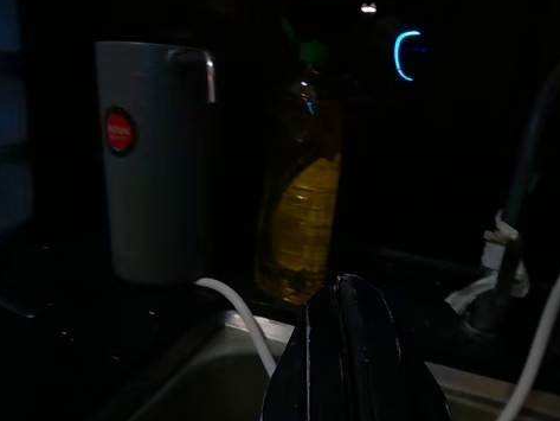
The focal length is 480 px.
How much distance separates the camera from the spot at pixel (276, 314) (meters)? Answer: 0.466 m
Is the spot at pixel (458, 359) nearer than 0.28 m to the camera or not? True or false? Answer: false
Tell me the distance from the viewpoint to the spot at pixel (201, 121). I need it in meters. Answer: 0.449 m
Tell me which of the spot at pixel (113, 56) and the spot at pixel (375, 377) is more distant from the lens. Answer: the spot at pixel (113, 56)
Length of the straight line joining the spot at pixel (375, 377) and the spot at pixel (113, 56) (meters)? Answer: 0.422 m
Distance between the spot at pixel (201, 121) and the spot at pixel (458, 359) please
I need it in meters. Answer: 0.317 m
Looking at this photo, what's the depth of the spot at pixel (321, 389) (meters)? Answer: 0.071 m
